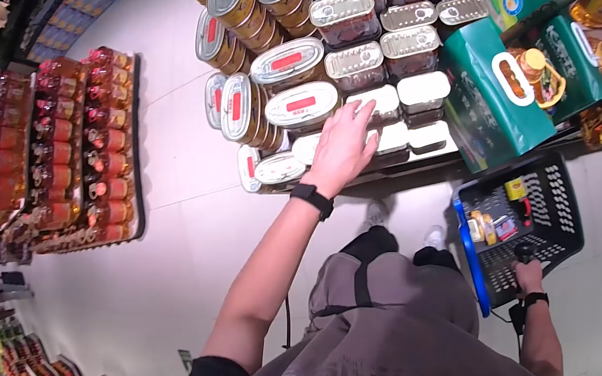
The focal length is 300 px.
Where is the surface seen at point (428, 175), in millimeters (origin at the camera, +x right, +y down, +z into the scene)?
(596, -58, 1306)

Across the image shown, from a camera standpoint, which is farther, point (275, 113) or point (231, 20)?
point (275, 113)

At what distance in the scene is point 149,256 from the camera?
196.6 centimetres

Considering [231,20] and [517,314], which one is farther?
[517,314]

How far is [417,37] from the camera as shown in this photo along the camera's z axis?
16.41 inches

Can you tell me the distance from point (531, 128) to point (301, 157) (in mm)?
452

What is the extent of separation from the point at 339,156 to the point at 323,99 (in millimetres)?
162

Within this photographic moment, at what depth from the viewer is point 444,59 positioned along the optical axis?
0.458m

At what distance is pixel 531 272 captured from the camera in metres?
0.509

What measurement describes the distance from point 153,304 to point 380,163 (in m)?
2.087

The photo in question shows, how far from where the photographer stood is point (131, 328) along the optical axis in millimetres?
2142

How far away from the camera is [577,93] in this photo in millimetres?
348

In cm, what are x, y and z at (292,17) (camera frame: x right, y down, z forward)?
(-2.3, -28.3, 43.9)

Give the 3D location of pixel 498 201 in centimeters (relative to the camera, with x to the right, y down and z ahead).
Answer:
(90.8, 6.4, 115.8)

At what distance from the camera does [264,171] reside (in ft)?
2.485

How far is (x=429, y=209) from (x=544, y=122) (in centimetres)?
98.8

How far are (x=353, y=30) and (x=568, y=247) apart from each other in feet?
3.378

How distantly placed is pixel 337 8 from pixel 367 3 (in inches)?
1.76

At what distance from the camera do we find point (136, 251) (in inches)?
79.01

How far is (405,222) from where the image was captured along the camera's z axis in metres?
1.336
